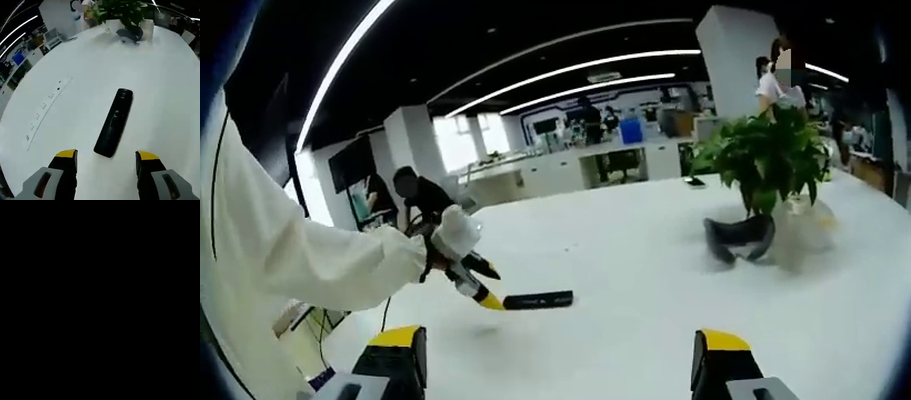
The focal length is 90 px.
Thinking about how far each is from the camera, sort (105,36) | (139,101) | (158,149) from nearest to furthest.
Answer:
(158,149) → (139,101) → (105,36)

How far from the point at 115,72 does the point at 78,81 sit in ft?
0.391

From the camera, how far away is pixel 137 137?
15.2 centimetres

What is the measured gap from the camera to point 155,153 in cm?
12.5

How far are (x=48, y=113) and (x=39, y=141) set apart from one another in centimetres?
9.0

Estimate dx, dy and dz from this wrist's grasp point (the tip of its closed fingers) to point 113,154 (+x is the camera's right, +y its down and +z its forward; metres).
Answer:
(0.016, 0.045, 0.024)

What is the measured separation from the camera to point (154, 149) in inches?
5.07

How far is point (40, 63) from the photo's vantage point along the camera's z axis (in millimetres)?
504

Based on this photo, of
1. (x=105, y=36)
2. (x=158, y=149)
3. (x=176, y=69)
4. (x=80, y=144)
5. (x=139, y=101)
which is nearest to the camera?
(x=158, y=149)

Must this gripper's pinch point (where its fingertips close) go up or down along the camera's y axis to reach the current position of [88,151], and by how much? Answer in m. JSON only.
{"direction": "down", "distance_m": 0.047}

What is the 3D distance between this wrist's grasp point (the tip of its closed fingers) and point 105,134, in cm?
4.0

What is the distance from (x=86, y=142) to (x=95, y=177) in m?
0.080

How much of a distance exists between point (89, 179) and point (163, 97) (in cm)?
25.5

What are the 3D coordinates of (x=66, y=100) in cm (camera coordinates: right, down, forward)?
(-9.8, 0.0, 24.2)

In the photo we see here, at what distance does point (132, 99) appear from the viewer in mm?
198

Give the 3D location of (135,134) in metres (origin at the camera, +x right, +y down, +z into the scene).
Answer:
(0.070, 0.069, 0.156)

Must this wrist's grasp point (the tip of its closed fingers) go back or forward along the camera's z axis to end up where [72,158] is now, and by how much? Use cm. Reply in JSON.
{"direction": "back", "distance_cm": 4.1}

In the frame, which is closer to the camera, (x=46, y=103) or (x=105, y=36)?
(x=46, y=103)

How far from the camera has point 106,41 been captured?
41.7cm

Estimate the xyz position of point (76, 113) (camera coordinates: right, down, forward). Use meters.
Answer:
(-0.060, 0.032, 0.212)

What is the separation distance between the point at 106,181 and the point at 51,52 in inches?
31.88

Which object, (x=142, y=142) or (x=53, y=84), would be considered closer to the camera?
(x=142, y=142)

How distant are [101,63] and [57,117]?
22.8 centimetres

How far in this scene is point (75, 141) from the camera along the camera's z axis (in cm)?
17.5

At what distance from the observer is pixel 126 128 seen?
0.168m

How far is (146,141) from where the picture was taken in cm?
14.3

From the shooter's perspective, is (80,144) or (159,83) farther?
(159,83)
